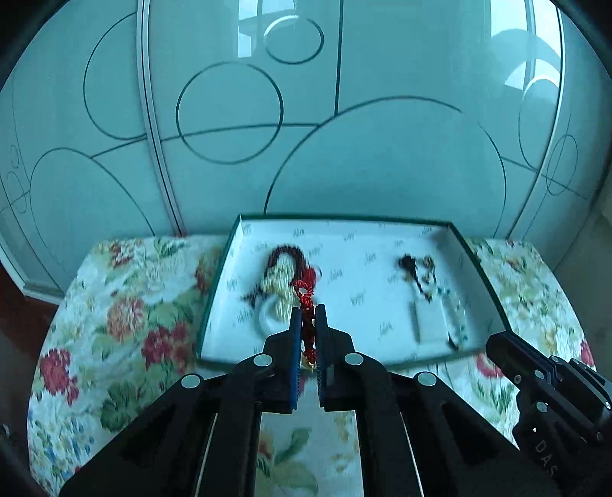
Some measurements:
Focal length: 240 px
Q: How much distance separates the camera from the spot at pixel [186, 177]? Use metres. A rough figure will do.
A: I'd estimate 0.31 metres.
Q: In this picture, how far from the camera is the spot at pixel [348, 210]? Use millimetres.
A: Maybe 369 millimetres.
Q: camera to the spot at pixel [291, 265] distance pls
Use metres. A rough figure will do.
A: Close to 0.29 metres.
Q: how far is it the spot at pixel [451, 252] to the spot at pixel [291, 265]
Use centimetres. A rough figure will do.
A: About 25 centimetres.
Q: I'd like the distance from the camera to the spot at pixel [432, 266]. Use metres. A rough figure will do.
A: It's about 0.30 metres away.
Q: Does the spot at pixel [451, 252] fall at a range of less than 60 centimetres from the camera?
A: yes
